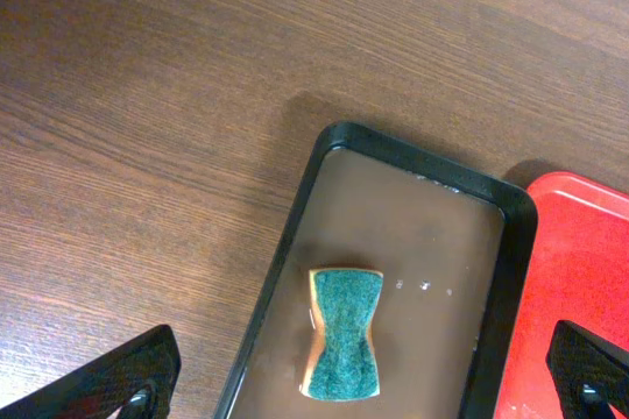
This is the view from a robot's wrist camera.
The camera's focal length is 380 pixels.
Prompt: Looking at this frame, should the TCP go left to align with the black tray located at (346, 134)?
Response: yes

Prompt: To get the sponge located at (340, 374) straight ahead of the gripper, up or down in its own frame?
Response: Move the gripper down.

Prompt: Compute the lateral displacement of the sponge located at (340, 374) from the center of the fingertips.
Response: Best guess: 17 millimetres left.

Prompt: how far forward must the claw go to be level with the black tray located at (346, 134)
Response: 229 millimetres in the pointing direction.

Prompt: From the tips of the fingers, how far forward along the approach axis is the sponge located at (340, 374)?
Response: About 113 millimetres, forward only.

